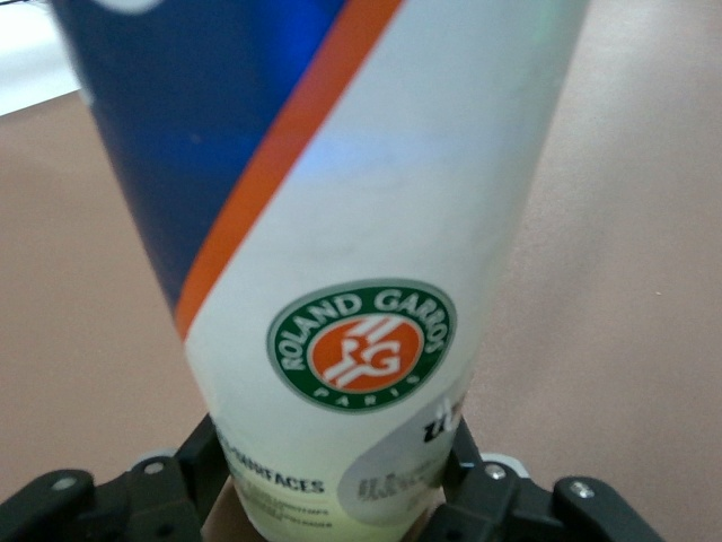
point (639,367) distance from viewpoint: 0.21 m.
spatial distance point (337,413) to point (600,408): 0.16 m.
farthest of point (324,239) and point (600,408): Point (600,408).
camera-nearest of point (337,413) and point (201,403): Point (337,413).
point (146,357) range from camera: 0.20 m.
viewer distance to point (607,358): 0.21 m.
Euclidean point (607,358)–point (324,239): 0.20 m.
